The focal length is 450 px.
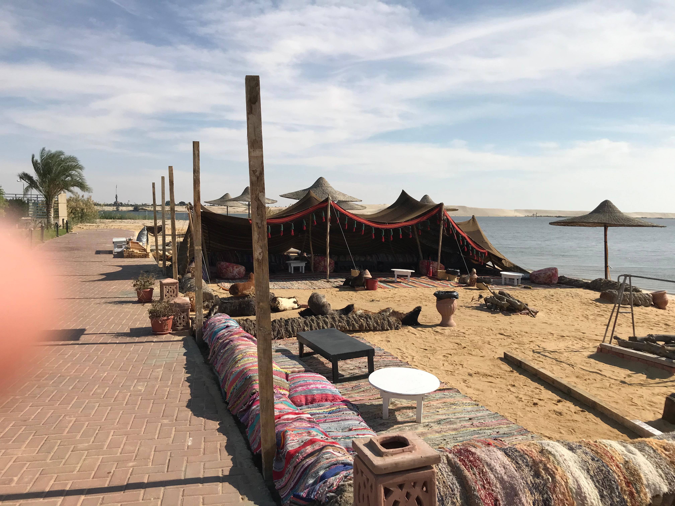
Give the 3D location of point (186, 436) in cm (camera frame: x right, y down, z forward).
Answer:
(-132, 160, 393)

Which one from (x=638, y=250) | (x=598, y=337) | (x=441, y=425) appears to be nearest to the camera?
(x=441, y=425)

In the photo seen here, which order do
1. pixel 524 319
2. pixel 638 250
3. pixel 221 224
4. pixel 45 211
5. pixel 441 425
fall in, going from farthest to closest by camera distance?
pixel 638 250
pixel 45 211
pixel 221 224
pixel 524 319
pixel 441 425

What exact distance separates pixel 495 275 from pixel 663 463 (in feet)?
46.4

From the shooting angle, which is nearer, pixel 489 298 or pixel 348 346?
pixel 348 346

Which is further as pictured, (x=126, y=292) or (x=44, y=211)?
(x=44, y=211)

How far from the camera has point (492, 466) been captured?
242 centimetres

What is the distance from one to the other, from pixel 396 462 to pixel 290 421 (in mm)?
1649

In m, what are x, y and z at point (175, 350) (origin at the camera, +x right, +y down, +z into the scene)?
(-2.37, 1.43, 6.56)

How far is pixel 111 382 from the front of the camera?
516 centimetres

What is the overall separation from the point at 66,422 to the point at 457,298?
7.90 metres

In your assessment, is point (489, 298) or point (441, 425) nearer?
point (441, 425)

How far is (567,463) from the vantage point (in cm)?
248

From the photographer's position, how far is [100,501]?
296 centimetres

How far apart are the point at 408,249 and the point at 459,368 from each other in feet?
36.2

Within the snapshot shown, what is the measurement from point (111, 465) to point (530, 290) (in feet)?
40.5

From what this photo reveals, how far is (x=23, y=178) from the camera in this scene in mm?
27172

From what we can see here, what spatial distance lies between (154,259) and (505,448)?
1793cm

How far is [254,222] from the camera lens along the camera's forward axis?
3195mm

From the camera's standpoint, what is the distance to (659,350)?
656 centimetres

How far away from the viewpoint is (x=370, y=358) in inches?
227

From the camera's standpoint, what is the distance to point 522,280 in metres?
15.1

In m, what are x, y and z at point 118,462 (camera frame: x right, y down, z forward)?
(-1.68, 1.62, 3.46)
